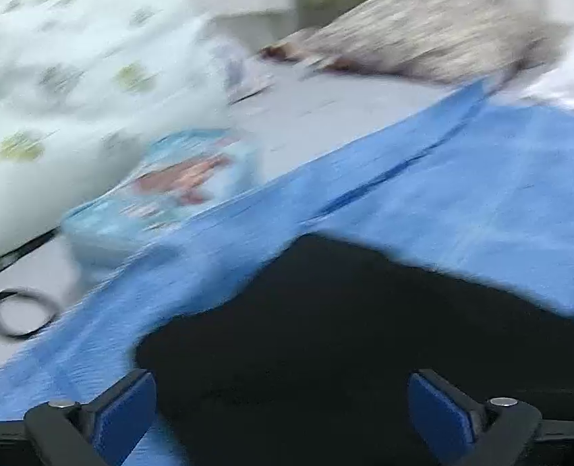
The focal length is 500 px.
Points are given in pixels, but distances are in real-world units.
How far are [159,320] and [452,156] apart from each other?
40.0cm

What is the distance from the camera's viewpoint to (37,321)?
0.31 metres

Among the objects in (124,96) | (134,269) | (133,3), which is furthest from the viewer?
(133,3)

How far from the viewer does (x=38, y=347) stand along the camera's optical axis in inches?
9.56

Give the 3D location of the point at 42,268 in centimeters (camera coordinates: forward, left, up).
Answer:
(37.9, 20.1, -2.7)

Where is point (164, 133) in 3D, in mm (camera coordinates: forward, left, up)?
(521, 130, 107)

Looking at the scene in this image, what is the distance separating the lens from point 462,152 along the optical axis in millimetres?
553

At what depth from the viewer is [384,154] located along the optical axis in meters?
0.50

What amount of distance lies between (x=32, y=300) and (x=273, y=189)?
0.21 m

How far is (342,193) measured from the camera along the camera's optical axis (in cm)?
41.0

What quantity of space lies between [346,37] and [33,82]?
76.0cm

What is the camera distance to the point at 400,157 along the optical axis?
517mm

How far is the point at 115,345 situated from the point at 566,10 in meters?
1.59

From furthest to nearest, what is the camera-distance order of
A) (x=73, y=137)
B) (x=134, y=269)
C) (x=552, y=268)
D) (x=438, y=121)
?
(x=438, y=121) > (x=73, y=137) > (x=552, y=268) > (x=134, y=269)

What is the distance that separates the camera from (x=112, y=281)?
10.77 inches

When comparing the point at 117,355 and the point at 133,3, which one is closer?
the point at 117,355

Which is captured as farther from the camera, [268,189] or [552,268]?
[268,189]

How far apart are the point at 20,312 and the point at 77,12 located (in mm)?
362

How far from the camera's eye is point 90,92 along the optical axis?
465 millimetres

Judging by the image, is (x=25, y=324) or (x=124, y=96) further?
(x=124, y=96)

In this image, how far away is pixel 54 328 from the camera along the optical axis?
0.826ft

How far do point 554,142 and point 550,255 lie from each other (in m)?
0.28

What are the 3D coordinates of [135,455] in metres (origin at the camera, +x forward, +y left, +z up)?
(0.209, 0.070, -0.102)
